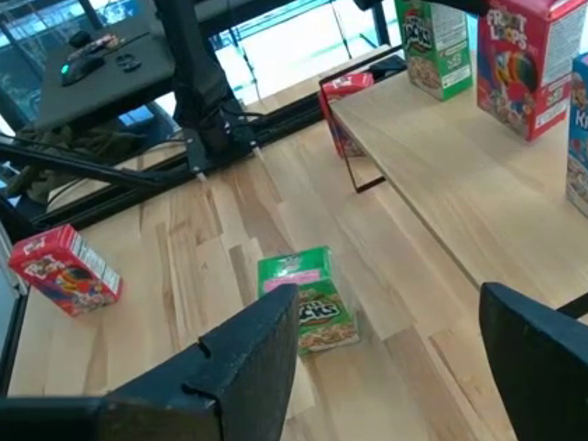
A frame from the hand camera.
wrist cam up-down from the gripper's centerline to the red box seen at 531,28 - 74 mm up
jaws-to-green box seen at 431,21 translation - 69 mm right; 86 mm up; 395 mm forward
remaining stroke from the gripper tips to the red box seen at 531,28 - 264 mm
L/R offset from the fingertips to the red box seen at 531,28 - 121 mm right
